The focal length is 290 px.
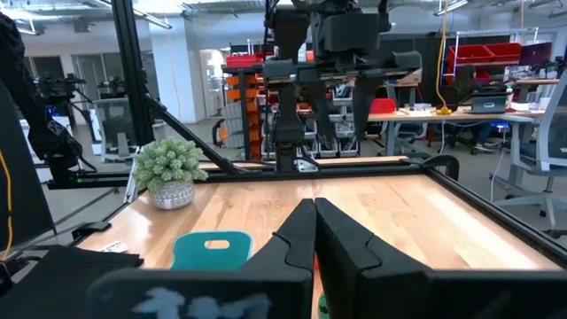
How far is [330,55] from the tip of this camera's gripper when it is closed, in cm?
26.2

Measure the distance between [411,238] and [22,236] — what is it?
2557 mm

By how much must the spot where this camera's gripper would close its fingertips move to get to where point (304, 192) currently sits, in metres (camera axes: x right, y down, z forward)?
(0.035, 0.055, 0.548)

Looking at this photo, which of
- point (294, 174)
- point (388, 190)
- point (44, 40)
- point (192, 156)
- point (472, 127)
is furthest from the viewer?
point (44, 40)

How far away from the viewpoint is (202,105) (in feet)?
16.937

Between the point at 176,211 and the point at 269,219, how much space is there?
20.2cm

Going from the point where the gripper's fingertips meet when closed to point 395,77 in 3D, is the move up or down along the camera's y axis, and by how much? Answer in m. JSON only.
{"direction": "up", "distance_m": 0.121}

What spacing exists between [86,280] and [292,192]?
0.411 meters

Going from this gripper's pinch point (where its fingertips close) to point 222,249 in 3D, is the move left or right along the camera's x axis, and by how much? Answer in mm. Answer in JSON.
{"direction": "left", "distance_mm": 93}

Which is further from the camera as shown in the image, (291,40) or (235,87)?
(235,87)

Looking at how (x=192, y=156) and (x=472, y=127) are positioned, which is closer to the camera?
(x=192, y=156)

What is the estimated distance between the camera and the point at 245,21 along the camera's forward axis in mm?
4837

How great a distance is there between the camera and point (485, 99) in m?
2.196

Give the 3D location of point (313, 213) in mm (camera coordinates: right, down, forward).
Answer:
(9, 16, 88)

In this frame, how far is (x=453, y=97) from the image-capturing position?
261.1 centimetres

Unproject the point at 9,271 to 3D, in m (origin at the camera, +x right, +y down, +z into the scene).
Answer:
(-0.362, 0.146, 0.374)

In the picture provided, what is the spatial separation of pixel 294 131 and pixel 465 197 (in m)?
0.394

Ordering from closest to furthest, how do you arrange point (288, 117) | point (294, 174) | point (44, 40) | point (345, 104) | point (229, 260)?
point (229, 260)
point (288, 117)
point (294, 174)
point (345, 104)
point (44, 40)

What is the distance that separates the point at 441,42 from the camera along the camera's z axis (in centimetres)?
358.4

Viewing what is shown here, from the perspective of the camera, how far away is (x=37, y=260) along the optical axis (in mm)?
402

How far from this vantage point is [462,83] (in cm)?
271.5

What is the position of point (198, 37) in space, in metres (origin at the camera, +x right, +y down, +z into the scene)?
(-1.471, -2.115, 4.892)

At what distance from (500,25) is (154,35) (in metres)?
5.588

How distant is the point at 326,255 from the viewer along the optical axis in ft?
0.268

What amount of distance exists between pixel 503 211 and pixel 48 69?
6225 mm

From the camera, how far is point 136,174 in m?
0.559

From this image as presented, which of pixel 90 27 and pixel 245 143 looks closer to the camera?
pixel 245 143
